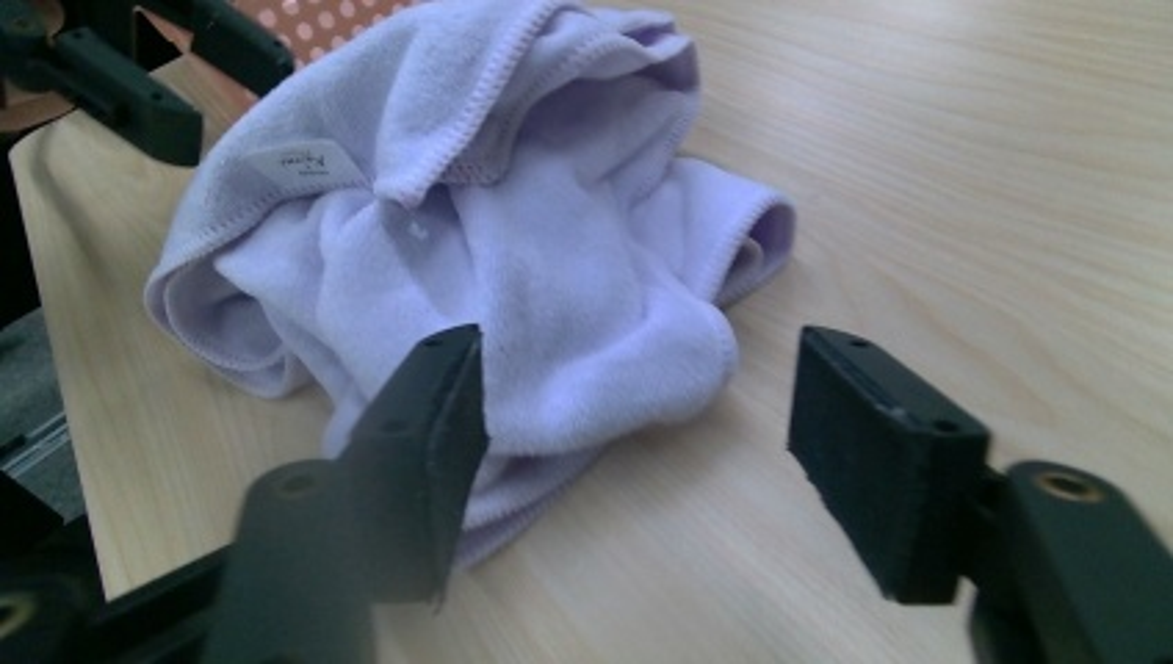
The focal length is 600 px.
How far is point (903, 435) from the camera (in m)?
0.072
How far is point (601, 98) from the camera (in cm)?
19.7
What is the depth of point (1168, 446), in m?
0.155
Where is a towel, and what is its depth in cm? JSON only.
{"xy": [485, 236], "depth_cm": 17.1}
